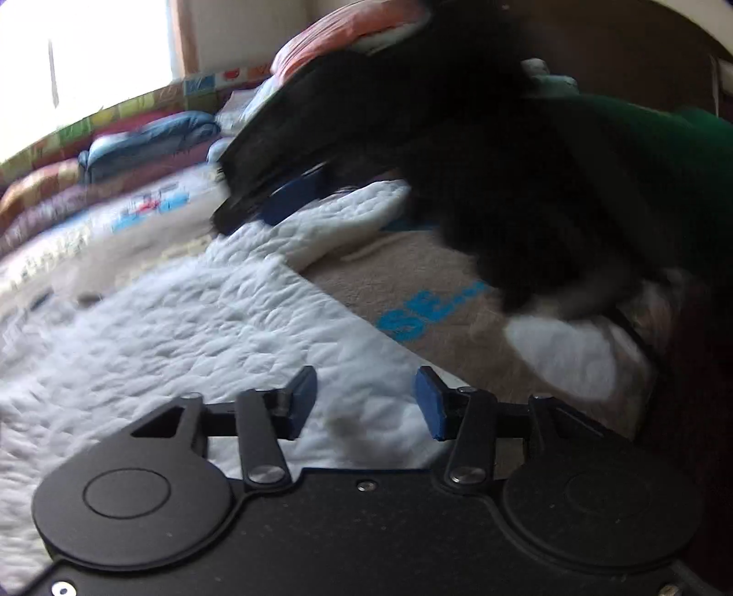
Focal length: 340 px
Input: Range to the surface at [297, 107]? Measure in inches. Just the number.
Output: 3.8
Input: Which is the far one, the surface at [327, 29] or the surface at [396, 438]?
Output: surface at [327, 29]
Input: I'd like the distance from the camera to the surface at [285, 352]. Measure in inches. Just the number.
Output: 7.7
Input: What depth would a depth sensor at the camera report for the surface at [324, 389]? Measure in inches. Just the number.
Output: 6.7
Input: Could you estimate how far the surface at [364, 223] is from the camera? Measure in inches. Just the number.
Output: 12.8
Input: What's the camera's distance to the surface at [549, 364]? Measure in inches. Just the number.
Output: 7.0
